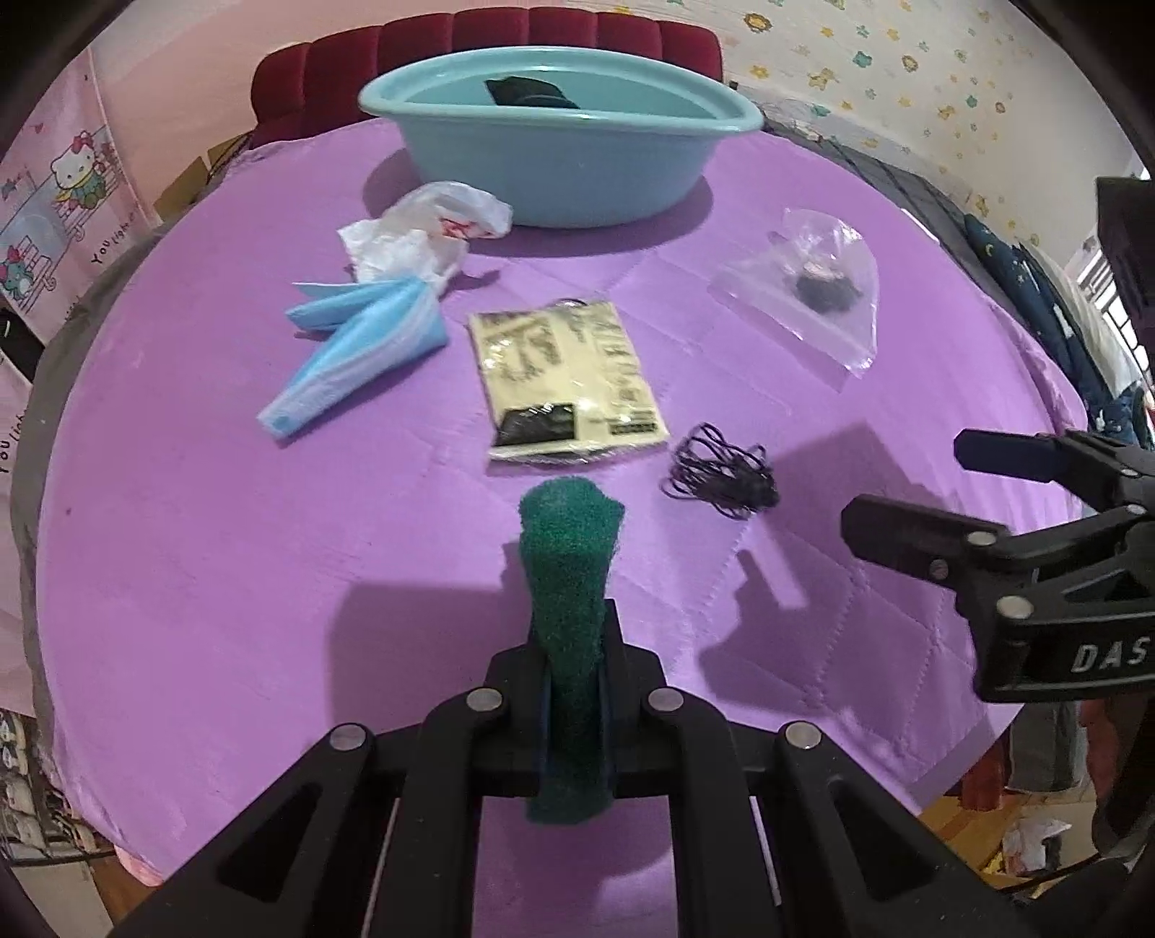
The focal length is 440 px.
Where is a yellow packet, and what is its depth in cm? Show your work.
Position in the image: (571, 382)
Edges: (484, 392), (641, 368)
Apparent span = √((641 − 484)² + (392 − 368)²) = 159 px
True span ≈ 6.9 cm
Depth = focal length × true span ÷ apparent span = 440 × 6.9 ÷ 159 = 19.1 cm
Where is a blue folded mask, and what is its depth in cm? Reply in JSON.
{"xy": [360, 346], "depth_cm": 15.6}
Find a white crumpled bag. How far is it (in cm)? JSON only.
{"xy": [418, 231], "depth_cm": 17.5}
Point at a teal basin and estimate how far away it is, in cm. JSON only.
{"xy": [563, 165], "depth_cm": 17.8}
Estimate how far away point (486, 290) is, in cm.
21.6
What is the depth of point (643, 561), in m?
0.165
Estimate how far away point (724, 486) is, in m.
0.173
